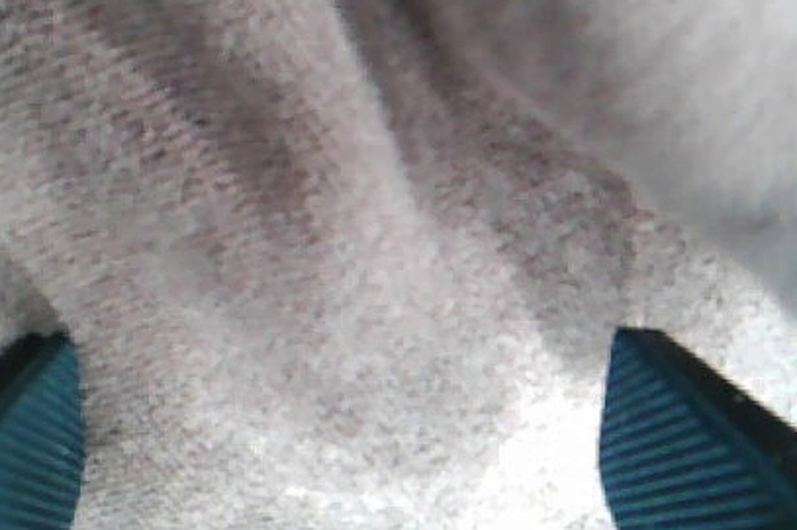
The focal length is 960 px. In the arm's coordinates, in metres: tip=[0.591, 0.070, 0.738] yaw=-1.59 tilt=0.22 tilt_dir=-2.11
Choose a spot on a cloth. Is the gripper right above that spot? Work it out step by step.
Cloth: pixel (304, 171)
Where the gripper would land: (328, 373)
Offset right in the image ≈ -0.004 m
Offset up in the image ≈ 0.030 m
Image right, in the arm's axes = (cos(yaw), sin(yaw)) = (cos(-1.59), sin(-1.59)) = (-0.019, -1.000)
Image up, in the arm's axes = (-sin(yaw), cos(yaw)) = (1.000, -0.019)
Move = offset right × image right + offset up × image up = -0.004 × (-0.019, -1.000) + 0.030 × (1.000, -0.019) = (0.030, 0.003) m
Goal = tip + move = (0.591, 0.070) + (0.030, 0.003) = (0.621, 0.073) m
Distance to move = √(0.030² + 0.003²) = 0.030 m
Lined up (within 0.02 m)? 0.030 ≥ 0.02, so no
